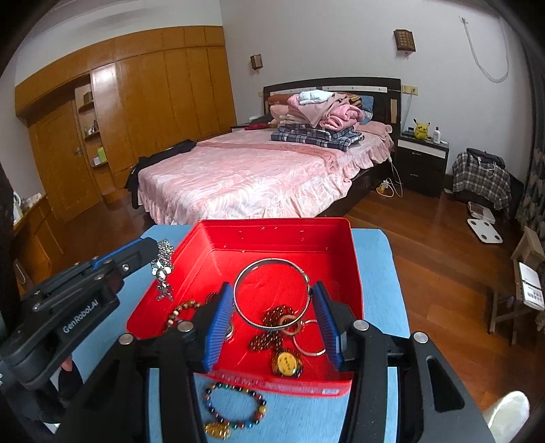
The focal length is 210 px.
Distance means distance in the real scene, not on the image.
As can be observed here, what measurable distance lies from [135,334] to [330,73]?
104.73 inches

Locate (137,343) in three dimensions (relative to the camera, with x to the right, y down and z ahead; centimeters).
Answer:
(-5.3, 4.4, 6.2)

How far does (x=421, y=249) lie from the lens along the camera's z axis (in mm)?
977

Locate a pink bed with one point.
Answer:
[255, 177]

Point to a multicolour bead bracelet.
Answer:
[235, 406]

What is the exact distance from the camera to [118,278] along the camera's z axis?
0.091 metres

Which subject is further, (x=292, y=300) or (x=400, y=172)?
(x=400, y=172)

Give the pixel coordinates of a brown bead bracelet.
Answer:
(179, 309)

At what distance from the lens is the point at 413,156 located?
138.5 cm

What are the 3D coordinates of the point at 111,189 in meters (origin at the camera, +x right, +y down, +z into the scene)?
(-2.395, -0.641, 2.389)

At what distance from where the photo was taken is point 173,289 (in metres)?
0.271

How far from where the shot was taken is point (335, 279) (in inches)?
11.17

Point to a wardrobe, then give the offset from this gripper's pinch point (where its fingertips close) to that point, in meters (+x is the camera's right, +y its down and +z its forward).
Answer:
(153, 102), offset (-1.714, -1.916, 2.096)

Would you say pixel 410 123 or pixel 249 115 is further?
pixel 249 115

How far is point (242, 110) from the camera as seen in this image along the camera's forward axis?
122.44 inches

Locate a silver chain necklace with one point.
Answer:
[163, 269]

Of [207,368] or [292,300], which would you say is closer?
[207,368]

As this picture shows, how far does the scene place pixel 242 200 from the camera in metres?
0.731

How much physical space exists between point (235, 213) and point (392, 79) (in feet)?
6.676

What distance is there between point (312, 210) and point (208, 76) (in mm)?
3207

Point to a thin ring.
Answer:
(308, 344)

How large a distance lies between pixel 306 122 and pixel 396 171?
0.970 meters

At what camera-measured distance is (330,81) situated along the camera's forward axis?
6.062 feet
